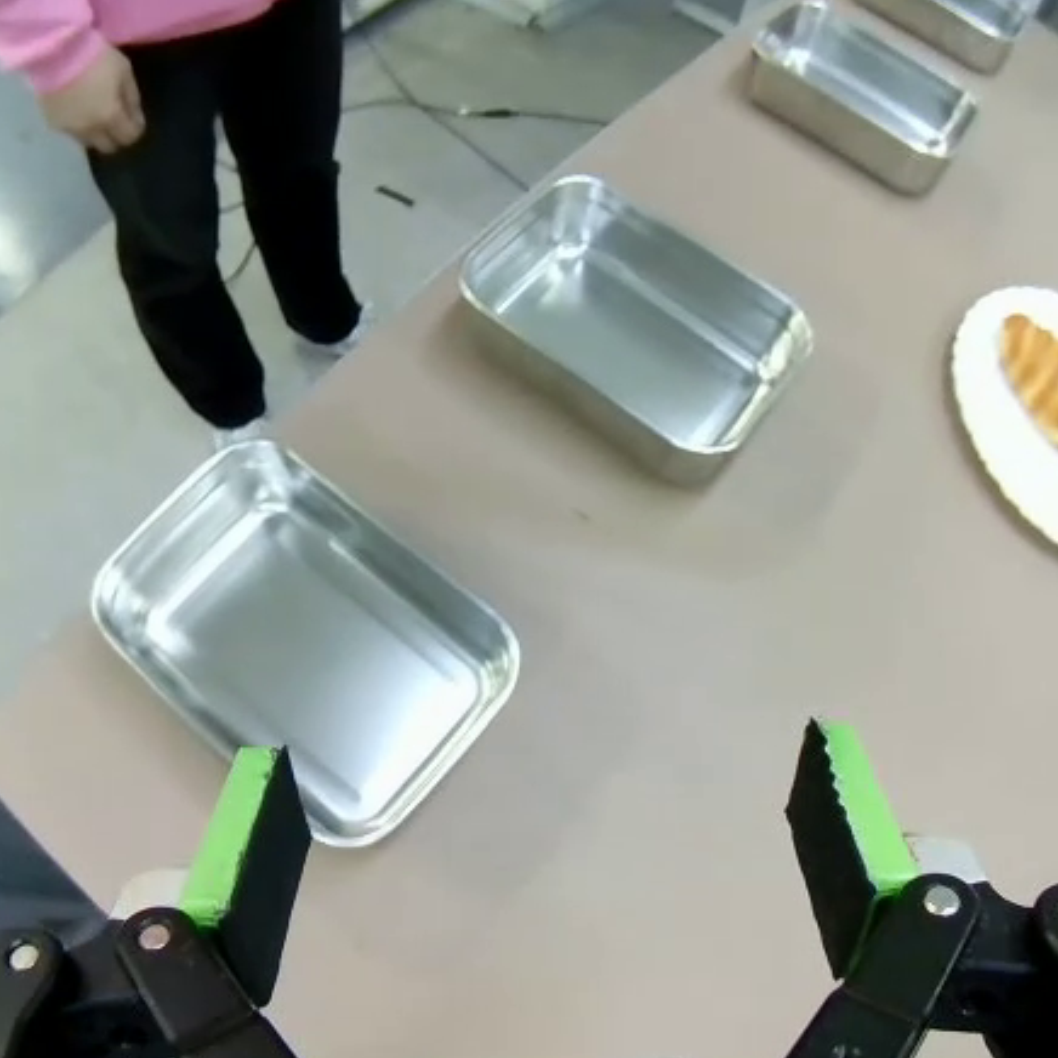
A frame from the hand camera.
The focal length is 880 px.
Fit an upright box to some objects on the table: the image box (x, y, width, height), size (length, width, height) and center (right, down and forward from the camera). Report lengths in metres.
- rectangular metal tray: [461, 177, 352, 306], [0.186, 0.140, 0.054], [0.056, -0.117, 0.498] m

